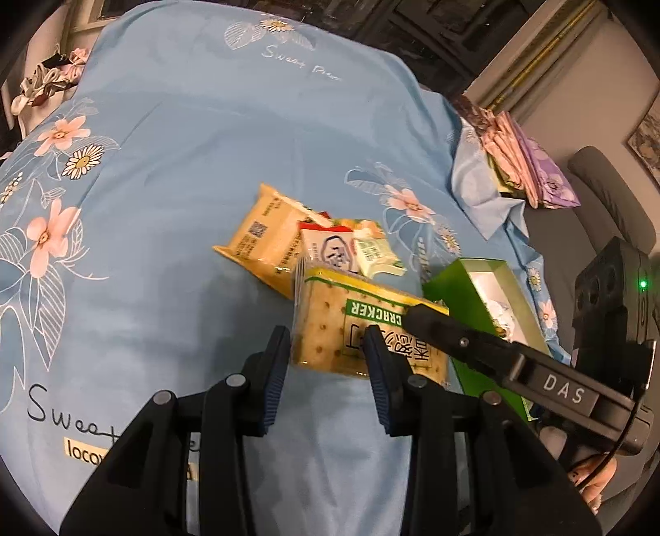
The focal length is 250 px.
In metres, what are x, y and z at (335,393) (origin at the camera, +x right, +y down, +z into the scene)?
(0.004, 0.102, 0.193)

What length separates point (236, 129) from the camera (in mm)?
329

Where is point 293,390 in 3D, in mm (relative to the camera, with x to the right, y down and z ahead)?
(-29, 93, 179)

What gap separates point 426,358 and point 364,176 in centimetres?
35.3

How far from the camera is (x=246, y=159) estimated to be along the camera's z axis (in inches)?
11.87

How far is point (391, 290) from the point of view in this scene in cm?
14.3

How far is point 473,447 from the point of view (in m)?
0.054

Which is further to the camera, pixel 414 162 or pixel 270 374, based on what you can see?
pixel 414 162

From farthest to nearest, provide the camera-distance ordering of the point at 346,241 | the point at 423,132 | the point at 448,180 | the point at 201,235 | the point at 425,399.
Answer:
the point at 448,180
the point at 423,132
the point at 346,241
the point at 201,235
the point at 425,399

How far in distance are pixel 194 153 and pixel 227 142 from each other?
0.196 ft

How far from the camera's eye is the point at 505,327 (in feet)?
1.027

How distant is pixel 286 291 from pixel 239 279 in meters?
0.043

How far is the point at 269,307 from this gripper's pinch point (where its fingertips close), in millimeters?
96

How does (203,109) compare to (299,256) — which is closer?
(299,256)

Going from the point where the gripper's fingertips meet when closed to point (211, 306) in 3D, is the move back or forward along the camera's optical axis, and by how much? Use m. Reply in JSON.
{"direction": "forward", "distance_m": 0.055}

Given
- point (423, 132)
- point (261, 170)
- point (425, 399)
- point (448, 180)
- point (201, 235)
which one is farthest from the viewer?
point (448, 180)

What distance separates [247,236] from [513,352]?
20.4 centimetres

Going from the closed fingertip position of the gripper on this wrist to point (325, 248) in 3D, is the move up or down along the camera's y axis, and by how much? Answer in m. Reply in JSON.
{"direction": "up", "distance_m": 0.054}

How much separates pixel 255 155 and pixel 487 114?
2.501 feet

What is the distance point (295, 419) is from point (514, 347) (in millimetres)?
156

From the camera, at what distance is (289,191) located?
30.6 cm

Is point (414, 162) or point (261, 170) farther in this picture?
point (414, 162)

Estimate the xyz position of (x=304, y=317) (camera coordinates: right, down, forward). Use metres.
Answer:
(-0.013, 0.023, 0.119)

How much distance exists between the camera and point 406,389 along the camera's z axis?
0.237 feet

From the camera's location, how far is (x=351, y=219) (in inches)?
13.10

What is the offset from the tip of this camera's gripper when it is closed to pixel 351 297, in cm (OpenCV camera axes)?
(1.1, -2.1, 0.1)

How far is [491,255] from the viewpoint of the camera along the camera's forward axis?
56.5 centimetres
